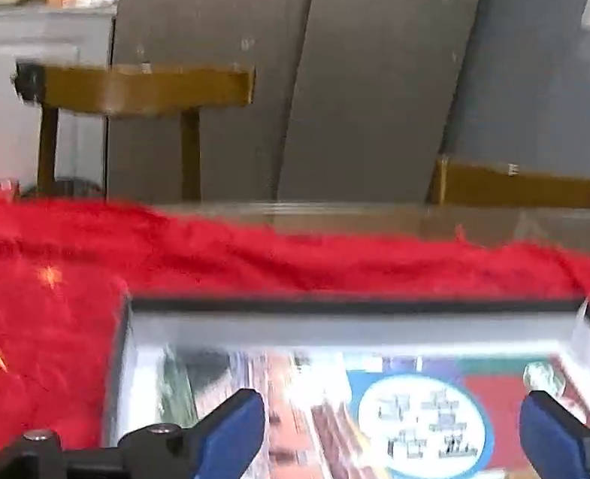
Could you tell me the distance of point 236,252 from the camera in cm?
42.8

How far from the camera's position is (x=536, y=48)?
1.299m

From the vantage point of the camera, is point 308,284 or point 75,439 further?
point 308,284

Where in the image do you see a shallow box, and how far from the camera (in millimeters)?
(364,316), 347 millimeters

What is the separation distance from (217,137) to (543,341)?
113.7cm

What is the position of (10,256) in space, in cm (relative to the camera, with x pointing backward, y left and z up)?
(-39.5, 22.1, -1.0)

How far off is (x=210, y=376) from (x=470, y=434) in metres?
0.151

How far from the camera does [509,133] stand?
4.624 feet

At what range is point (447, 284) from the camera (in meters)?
0.446

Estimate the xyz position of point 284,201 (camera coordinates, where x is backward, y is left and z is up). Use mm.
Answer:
(-1523, 30, 104)

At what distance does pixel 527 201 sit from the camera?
2.547ft

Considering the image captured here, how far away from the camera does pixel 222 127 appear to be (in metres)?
1.385

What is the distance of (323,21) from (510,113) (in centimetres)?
55.2

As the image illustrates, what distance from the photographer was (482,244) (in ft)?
1.808

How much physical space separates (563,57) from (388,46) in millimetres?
451

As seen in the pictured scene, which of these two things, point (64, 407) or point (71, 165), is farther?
point (71, 165)

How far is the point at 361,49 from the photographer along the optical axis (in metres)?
1.385

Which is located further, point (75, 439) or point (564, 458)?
point (75, 439)
